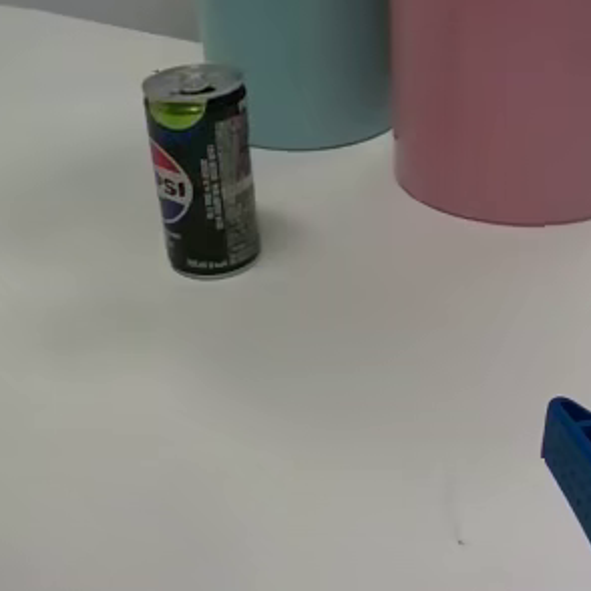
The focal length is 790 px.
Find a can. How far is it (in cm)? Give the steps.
Location: (195, 127)
Endpoints: (191, 64), (214, 276)
Size in the image = √((214 - 191)² + (276 - 64)²) = 213 px
Physical size ≈ 11.3 cm
Depth = focal length · physical size / size in the image = 790 · 11.3 / 213 = 41.9 cm
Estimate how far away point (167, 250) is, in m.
0.43
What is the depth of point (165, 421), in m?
0.33
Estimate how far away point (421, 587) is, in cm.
25.2
